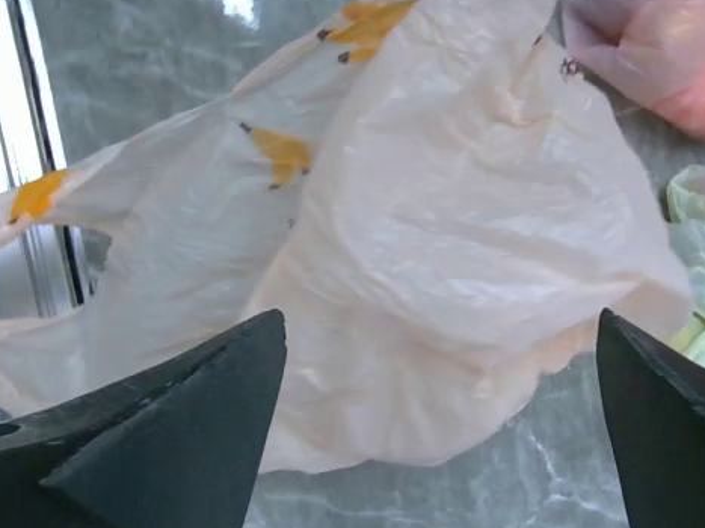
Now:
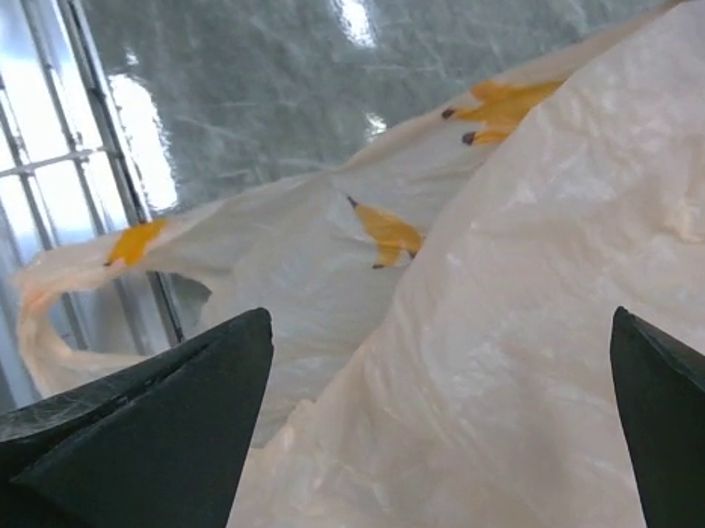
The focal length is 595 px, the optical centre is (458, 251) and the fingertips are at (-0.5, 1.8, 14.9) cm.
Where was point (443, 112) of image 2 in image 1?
[319, 33]
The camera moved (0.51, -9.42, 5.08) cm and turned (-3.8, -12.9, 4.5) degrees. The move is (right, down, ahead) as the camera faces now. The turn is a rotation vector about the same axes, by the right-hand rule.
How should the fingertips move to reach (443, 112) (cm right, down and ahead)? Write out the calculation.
Same point in image 1: (319, 33)
Lens distortion: small
Without the rotation = (319, 33) rotated by (3.8, 12.9, -4.5) degrees = (436, 1)
Parallax in y = 1 - 112 = -111 px
Pixels from centre = 1 - 251 = -250 px
Depth = (focal length * move down - pixels from centre * move ahead) / parallax = (595 * (-9.42) - (-250) * 5.08) / (-111) = (-5604.9 - (-1270)) / (-111) = -4334.9 / (-111) = 39.1 cm
Right of the camera = (x - centre x) * depth / focal length = (443 - 458) * 39.1 / 595 = -1.0 cm
Down from the camera = (y - centre y) * depth / focal length = (112 - 251) * 39.1 / 595 = -9.1 cm
Offset = (right, down, depth) - fingertips = (-1.0, -9.1, 39.1) - (-0.5, 1.8, 14.9) = (-0.5, -10.9, 24.2) cm
If I closed now, would that point be between the fingertips? no
